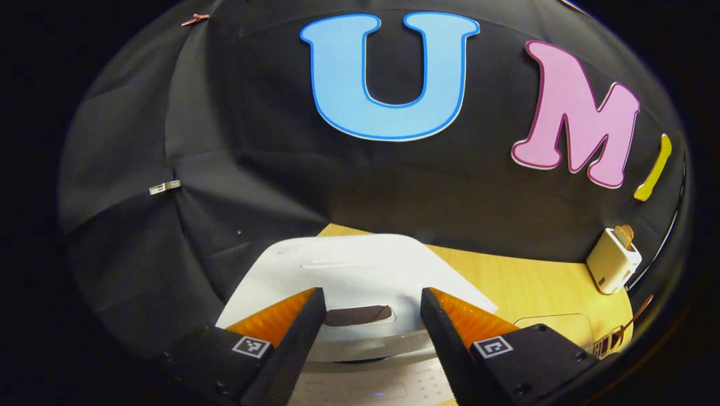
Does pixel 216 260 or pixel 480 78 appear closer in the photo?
pixel 480 78

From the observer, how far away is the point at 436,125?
0.329 metres

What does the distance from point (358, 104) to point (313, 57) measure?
0.488 ft

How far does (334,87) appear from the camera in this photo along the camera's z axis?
13.39 inches

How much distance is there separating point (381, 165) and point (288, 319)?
1.228ft

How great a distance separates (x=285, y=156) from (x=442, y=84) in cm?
39.6

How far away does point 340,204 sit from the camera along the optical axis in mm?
558

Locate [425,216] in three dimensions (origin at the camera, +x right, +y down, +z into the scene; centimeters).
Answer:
(15.5, 3.6, 48.3)

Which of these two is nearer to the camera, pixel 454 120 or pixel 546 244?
pixel 454 120

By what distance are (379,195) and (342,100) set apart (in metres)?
0.252

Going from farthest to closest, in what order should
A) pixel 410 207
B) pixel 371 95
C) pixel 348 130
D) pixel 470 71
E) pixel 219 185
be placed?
pixel 219 185, pixel 410 207, pixel 348 130, pixel 371 95, pixel 470 71

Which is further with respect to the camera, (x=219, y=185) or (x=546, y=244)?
(x=219, y=185)

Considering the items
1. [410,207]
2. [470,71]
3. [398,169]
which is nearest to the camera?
[470,71]

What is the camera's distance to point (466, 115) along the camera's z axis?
0.301m

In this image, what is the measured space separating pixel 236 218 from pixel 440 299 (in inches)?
26.98

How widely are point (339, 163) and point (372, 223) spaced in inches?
8.29

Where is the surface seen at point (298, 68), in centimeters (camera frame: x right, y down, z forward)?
(-12.8, -30.7, 33.4)

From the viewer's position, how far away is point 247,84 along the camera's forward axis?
0.390 m

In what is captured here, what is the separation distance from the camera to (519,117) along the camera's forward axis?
0.261 meters

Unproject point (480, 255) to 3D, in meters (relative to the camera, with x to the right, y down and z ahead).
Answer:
(0.339, 0.171, 0.517)

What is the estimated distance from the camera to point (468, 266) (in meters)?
0.496

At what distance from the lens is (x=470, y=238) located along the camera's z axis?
0.482 metres

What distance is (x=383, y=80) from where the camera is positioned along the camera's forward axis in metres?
0.310
